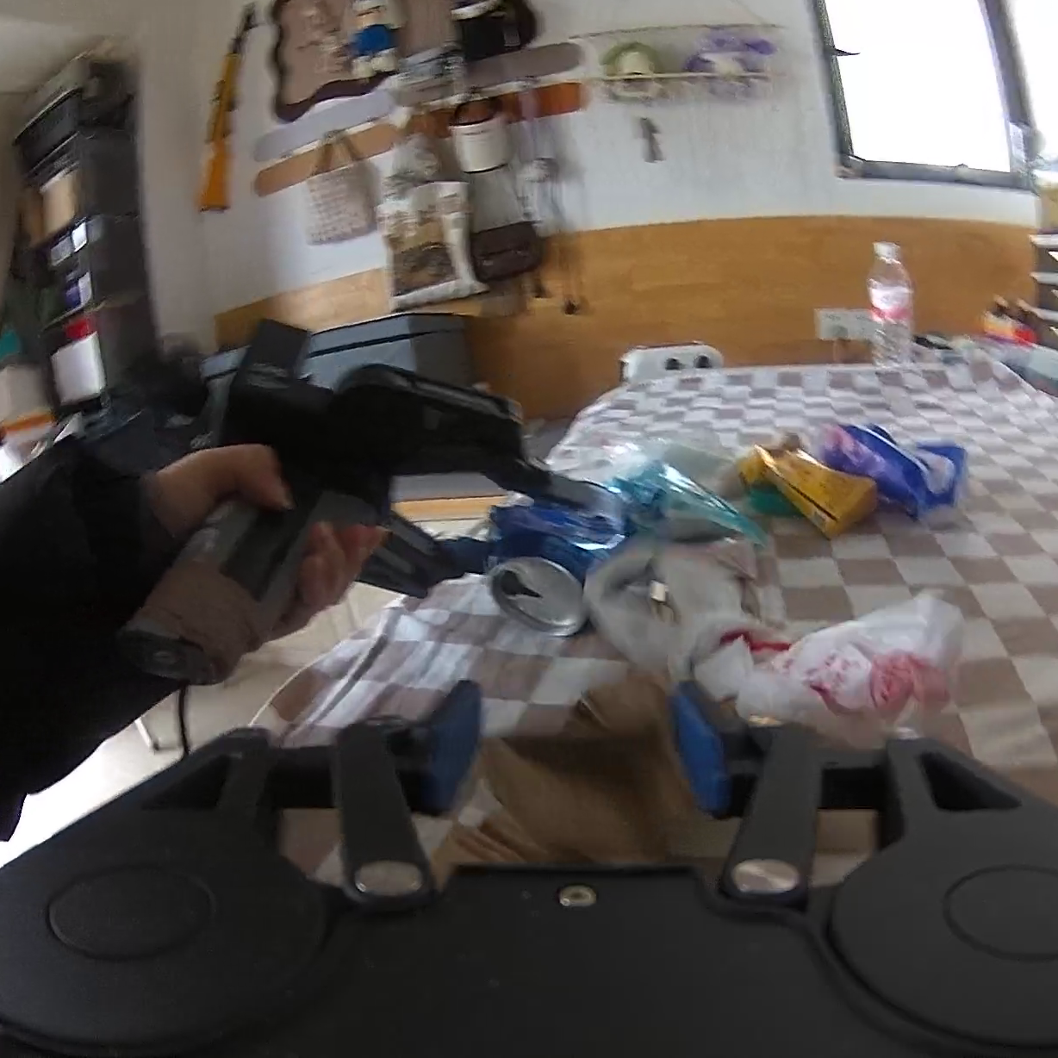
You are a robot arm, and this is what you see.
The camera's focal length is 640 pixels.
The length of the can at <537, 593> is about 6 centimetres.
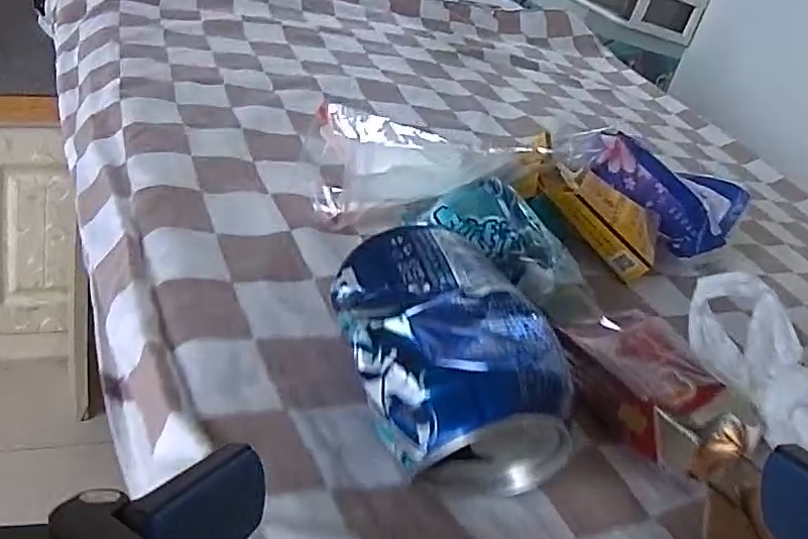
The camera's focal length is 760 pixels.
The length of the crushed blue-and-silver aluminium drink can at <461, 365> is about 11 centimetres.
